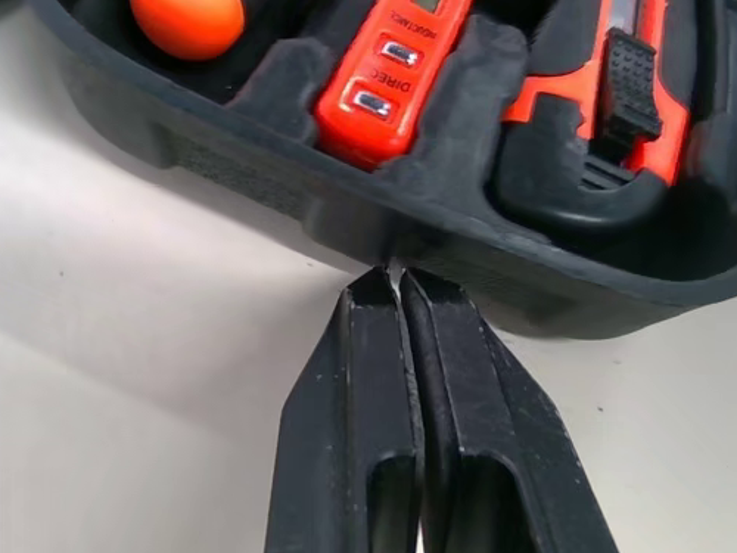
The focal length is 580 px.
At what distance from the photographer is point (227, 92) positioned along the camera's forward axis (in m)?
0.11

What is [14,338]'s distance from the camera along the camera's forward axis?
9.1cm

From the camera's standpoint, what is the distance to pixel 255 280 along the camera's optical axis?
0.342 ft

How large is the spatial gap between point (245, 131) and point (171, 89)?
13 millimetres

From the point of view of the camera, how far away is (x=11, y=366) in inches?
3.52

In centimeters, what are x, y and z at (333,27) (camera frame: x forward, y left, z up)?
(10.8, 0.7, 4.7)

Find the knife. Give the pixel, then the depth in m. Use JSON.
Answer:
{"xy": [630, 52], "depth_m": 0.115}

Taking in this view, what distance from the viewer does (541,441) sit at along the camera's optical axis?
6.3 cm

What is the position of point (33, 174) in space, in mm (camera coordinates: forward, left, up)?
(101, 60, 18)

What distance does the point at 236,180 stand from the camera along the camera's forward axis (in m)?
0.10

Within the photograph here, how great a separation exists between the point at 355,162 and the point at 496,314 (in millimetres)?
39

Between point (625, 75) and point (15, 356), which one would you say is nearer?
point (15, 356)

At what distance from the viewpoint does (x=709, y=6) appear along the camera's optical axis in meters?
0.13

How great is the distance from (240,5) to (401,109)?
34 millimetres

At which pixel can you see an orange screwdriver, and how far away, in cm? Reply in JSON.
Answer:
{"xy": [409, 36], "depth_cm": 10.6}

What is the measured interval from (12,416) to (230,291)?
39 mm

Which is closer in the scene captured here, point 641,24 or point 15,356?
point 15,356

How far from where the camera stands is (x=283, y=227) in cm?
11.0
